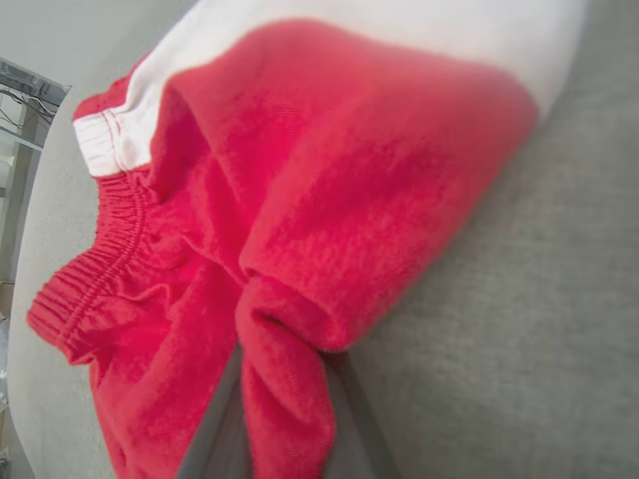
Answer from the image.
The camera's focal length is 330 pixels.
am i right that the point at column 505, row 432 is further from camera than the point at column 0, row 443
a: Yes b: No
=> b
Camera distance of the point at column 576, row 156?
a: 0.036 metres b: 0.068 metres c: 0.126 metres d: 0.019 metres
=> b
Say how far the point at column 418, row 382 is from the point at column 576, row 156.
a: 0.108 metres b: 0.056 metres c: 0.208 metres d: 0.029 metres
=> b
